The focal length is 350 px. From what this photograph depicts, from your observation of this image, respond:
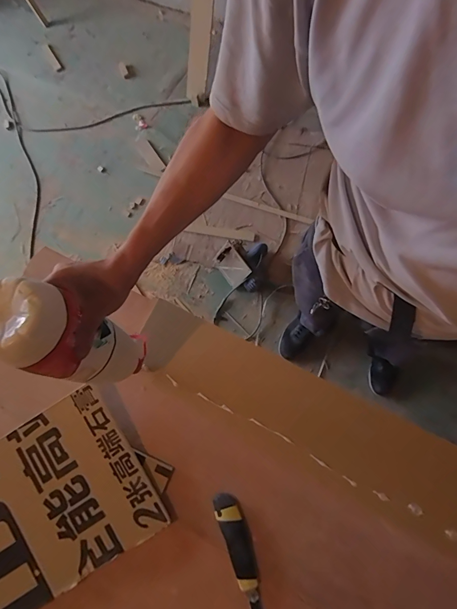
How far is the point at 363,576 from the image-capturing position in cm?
54.6

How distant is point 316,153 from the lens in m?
1.448

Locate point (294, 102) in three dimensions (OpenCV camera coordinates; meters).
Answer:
(0.065, -0.198, 0.345)

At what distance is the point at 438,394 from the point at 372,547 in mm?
882

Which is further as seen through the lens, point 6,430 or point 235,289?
point 235,289

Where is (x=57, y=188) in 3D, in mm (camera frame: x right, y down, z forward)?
(-771, -526, 1586)

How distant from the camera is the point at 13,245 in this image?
1538 millimetres

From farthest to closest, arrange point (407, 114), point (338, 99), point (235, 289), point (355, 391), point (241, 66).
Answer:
point (235, 289), point (355, 391), point (241, 66), point (338, 99), point (407, 114)

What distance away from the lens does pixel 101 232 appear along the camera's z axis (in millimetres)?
1503

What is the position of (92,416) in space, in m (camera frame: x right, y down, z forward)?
(-0.236, 0.195, 0.609)

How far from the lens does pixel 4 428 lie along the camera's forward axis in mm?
627

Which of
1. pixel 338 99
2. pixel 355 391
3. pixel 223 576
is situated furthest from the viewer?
pixel 355 391

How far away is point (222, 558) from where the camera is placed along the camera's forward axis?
1.871 ft

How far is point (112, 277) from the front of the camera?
443 mm

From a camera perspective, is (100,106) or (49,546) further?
(100,106)

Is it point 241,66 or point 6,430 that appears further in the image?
point 6,430

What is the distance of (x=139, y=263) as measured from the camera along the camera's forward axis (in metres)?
0.458

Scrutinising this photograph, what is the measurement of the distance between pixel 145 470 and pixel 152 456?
0.98 inches

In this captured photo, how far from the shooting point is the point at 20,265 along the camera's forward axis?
155.0cm

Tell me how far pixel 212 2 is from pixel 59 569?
1751mm

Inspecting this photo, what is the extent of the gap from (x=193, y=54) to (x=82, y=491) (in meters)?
1.578

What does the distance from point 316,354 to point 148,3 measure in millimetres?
1892

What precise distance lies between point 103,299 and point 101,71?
68.54 inches
